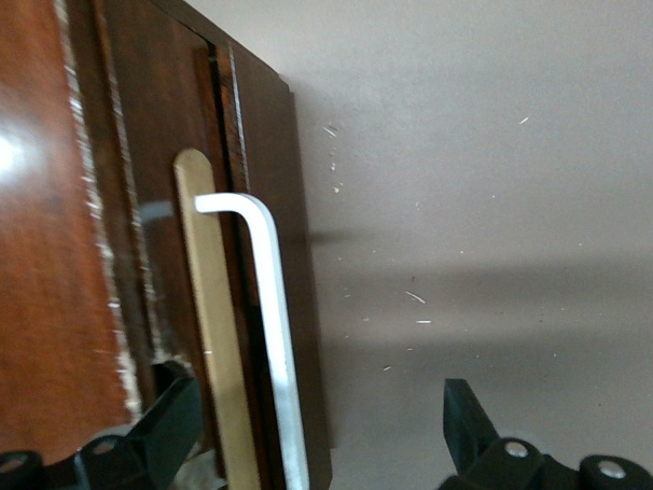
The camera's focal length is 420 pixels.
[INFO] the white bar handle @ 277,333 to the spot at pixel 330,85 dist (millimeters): 207
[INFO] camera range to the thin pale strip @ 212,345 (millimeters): 175
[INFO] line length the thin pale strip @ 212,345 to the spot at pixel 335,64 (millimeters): 231
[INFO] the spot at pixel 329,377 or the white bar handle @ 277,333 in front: white bar handle @ 277,333
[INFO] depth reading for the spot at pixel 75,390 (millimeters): 147
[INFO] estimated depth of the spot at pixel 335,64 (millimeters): 312
